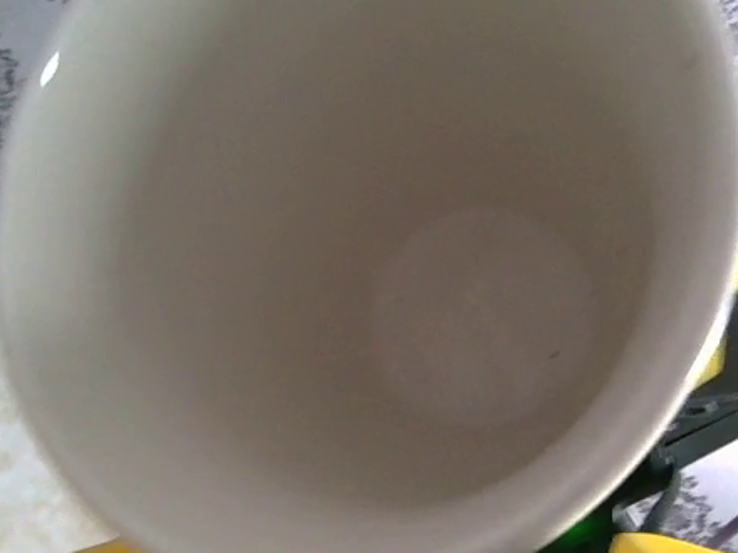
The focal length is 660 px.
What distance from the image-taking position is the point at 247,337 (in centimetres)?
10.5

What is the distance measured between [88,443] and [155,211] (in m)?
0.04

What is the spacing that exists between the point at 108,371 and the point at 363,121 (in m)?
0.06

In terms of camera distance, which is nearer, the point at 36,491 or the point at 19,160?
the point at 19,160

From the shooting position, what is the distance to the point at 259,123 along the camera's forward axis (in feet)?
0.34

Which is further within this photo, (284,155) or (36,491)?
(36,491)

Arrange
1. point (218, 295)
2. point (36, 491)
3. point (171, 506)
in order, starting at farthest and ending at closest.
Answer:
1. point (36, 491)
2. point (218, 295)
3. point (171, 506)

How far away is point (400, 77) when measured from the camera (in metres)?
0.10

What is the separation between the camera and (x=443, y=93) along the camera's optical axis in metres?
0.10

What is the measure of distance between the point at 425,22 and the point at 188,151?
0.127 ft

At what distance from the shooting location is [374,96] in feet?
0.35

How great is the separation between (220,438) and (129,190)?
36 millimetres

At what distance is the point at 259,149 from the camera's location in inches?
4.18

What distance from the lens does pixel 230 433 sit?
0.09 meters

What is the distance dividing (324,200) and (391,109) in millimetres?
19

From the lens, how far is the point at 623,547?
0.277 ft

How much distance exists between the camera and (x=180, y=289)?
100 millimetres

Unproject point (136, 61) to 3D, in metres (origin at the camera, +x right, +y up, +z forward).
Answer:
(-0.030, 0.028, 0.088)

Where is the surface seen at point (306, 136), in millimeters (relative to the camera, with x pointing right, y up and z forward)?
(-10, 22, 108)

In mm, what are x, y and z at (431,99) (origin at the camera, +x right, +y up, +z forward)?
(10, 27, 105)

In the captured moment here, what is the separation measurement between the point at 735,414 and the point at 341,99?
0.24 metres

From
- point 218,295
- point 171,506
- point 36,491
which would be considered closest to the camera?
point 171,506

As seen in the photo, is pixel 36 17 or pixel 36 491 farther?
pixel 36 17
